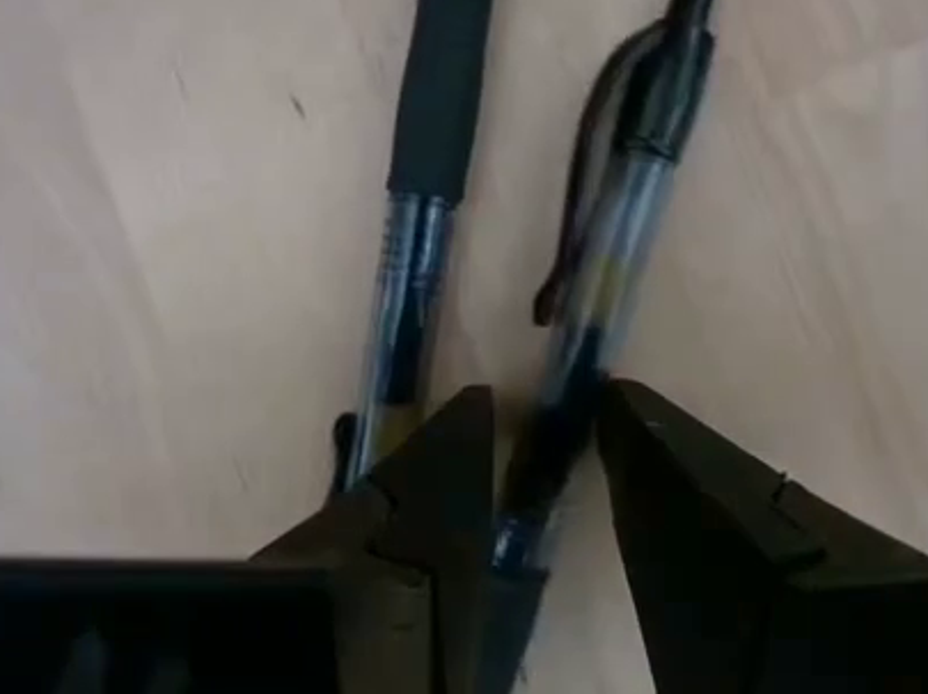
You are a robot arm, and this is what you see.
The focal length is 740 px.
Euclidean distance to the pen at column 438, row 113 from fingertips:
4.7 cm
